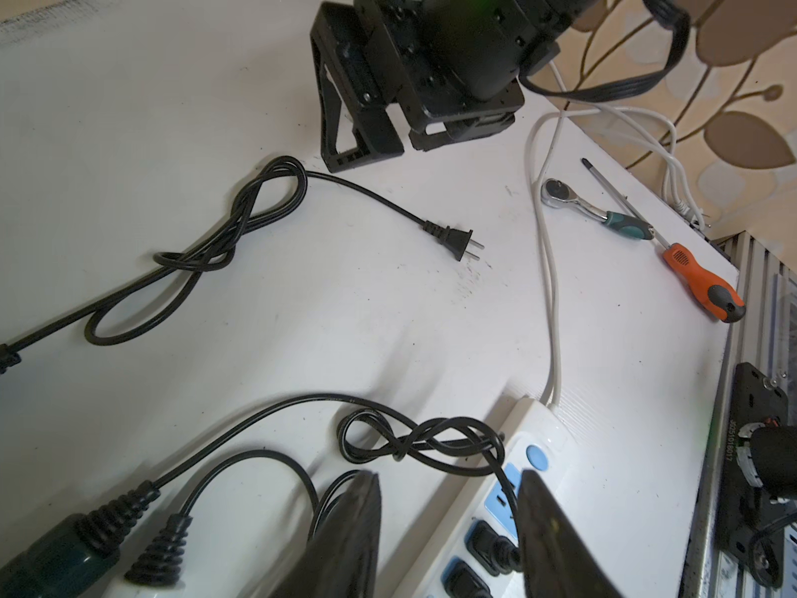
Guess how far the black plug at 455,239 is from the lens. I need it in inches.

12.5

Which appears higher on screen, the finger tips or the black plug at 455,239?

the black plug at 455,239

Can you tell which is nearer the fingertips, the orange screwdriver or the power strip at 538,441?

power strip

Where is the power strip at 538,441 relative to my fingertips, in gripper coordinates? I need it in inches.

right 2.7, down 4.7, forward 4.7

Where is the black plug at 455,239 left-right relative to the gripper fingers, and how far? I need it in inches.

right 0.3

